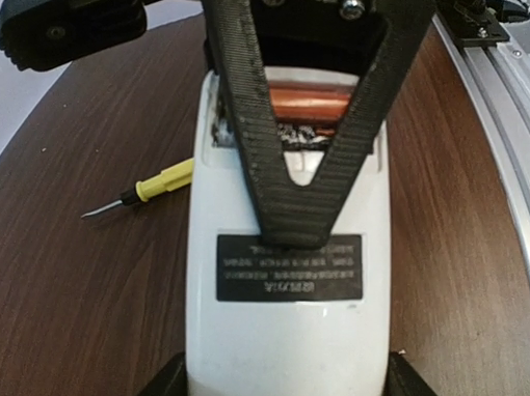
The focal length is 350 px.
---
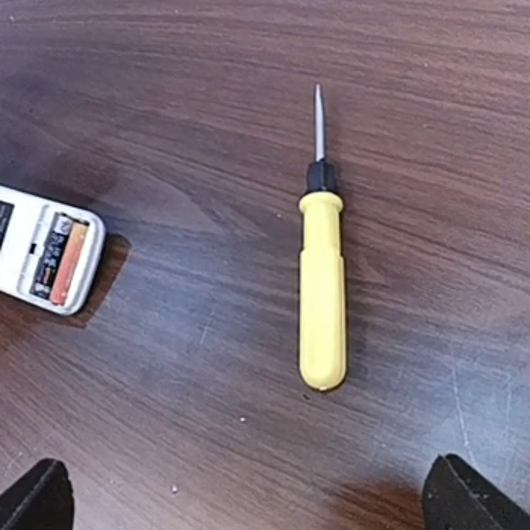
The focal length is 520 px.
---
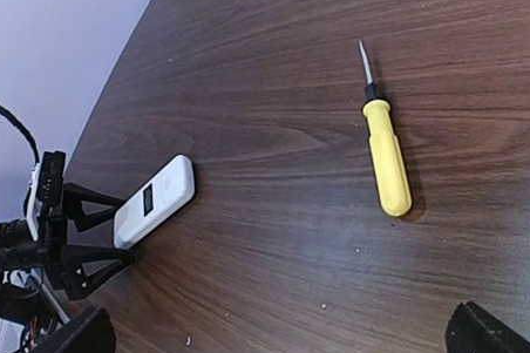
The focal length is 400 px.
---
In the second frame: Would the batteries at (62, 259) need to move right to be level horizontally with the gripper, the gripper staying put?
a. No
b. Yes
b.
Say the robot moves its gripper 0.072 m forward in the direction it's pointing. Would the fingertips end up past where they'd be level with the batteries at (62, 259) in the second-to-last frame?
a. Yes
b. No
b.
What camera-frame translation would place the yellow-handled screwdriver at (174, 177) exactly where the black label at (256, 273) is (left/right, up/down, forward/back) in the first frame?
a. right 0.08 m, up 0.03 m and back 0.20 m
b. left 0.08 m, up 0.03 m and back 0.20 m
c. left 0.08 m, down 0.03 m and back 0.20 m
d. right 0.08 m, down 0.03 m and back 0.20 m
d.
